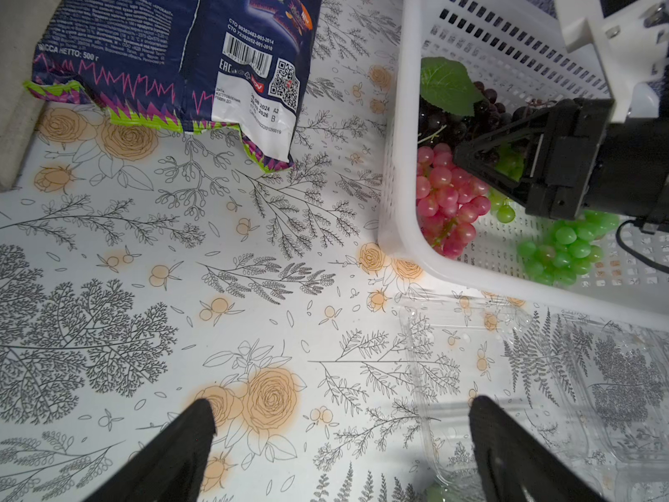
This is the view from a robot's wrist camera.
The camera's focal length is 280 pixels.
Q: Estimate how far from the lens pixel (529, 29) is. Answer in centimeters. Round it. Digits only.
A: 27
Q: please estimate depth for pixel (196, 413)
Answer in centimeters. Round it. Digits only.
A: 9
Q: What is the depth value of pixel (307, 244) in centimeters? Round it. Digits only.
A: 25
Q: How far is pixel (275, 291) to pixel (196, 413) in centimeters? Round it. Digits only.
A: 14
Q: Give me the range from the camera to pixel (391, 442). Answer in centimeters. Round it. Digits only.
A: 24
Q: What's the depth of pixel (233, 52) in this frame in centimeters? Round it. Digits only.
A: 22
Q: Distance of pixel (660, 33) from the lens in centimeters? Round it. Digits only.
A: 15
